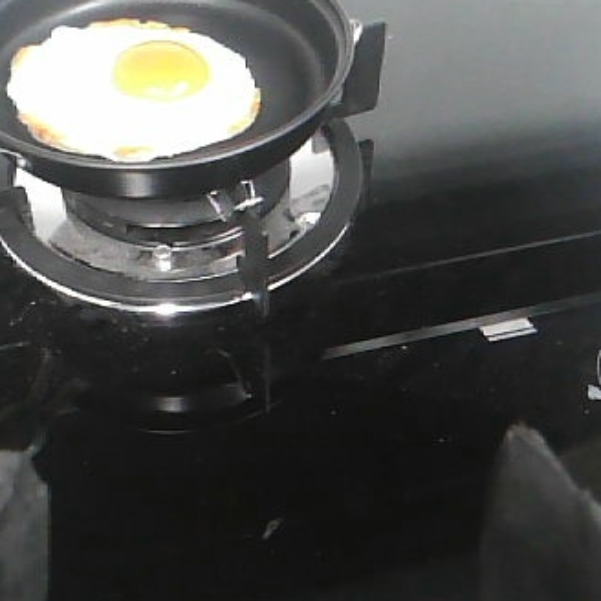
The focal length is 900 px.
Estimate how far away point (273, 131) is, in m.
0.327
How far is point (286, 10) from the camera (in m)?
0.404
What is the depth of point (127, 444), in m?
0.339
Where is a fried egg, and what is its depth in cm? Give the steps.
Location: (125, 88)
Edge pixels: (8, 89), (257, 89)
Apparent size = 257 - 8 = 249 px
True size: about 10.2 cm
Depth = focal length * true size / apparent size = 900 * 10.2 / 249 = 36.9 cm
